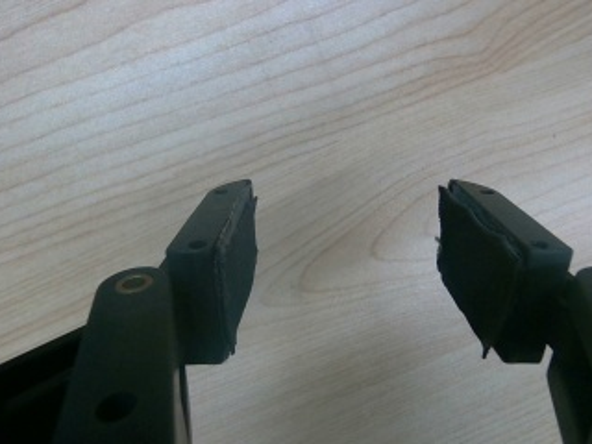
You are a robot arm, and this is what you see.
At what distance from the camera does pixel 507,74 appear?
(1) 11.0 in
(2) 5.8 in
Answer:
(2)
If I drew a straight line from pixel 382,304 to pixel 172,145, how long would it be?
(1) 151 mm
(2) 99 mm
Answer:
(2)
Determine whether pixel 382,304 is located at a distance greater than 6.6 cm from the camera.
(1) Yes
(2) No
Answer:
(1)
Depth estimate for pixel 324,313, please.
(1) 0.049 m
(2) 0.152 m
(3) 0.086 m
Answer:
(2)
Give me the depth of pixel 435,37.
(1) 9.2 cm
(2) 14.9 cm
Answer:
(2)
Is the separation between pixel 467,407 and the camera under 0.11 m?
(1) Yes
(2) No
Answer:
(2)
